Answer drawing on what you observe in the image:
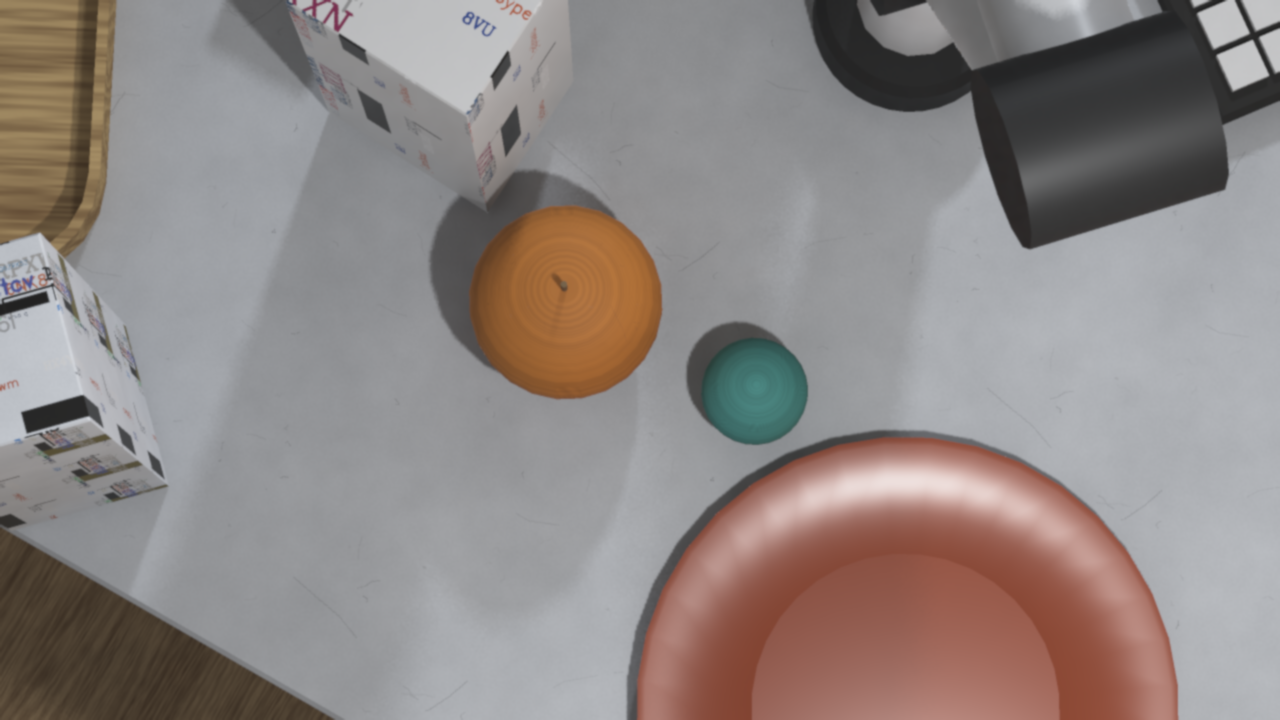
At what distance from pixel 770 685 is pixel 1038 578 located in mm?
116

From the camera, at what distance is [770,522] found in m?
1.468

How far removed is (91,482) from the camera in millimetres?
1409

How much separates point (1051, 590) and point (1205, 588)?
64 millimetres

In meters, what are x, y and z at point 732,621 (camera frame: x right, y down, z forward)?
(0.037, 0.104, 1.465)

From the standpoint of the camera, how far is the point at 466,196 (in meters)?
1.490

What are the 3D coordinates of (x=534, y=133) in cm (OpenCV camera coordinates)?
(-4.3, -9.2, 148.9)

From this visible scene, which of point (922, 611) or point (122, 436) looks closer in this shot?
point (122, 436)

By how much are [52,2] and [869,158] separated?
341mm

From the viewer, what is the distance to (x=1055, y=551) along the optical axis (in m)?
1.468

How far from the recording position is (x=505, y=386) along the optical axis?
148.8 cm

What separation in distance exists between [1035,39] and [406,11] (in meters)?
0.252

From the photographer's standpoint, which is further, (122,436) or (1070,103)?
(122,436)

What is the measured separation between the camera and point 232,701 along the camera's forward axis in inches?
82.29

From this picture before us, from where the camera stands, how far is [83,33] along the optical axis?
1.504 m

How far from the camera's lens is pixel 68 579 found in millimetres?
2099

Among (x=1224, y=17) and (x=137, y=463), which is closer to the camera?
(x=137, y=463)
